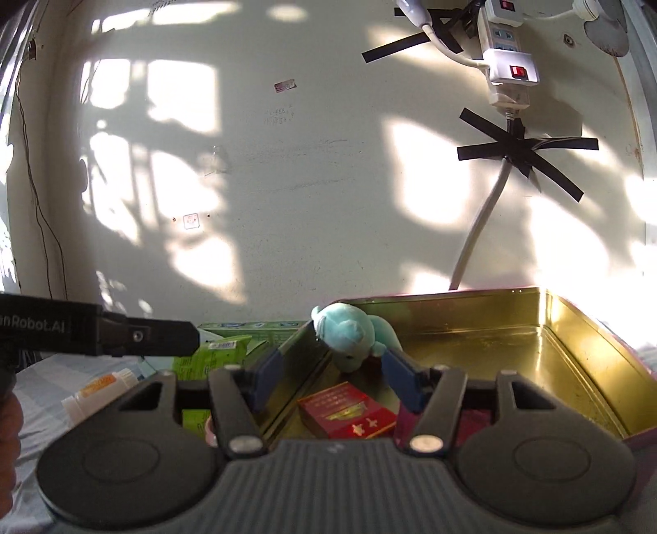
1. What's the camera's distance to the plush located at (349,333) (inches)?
Its depth is about 11.9 in.
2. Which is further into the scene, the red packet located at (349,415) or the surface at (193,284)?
I'd go with the surface at (193,284).
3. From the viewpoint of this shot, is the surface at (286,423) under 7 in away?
nope
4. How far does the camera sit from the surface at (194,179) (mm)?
The depth is 437 mm.
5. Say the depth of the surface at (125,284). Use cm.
The camera is 53.6 cm from the surface at (125,284).
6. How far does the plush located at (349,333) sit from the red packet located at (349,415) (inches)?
I get 3.5 in.
